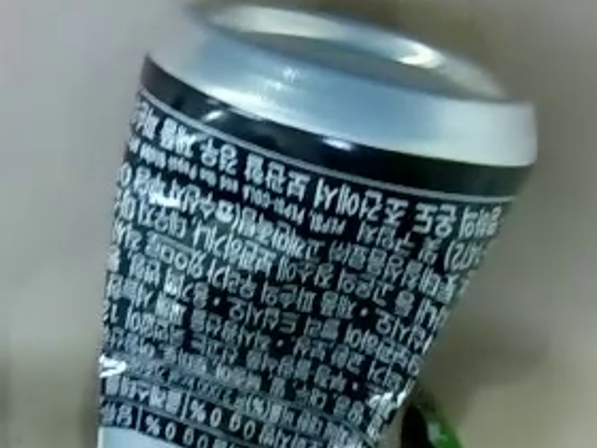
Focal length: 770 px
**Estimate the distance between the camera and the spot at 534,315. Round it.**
13 cm

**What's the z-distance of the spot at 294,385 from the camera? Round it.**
9 cm

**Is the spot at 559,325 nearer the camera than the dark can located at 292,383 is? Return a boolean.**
false

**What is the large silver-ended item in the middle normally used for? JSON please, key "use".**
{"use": "holding a drink"}

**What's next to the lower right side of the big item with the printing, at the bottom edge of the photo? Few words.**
a small green and black thing

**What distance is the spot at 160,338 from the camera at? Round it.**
10 cm

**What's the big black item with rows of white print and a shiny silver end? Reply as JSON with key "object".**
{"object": "can"}

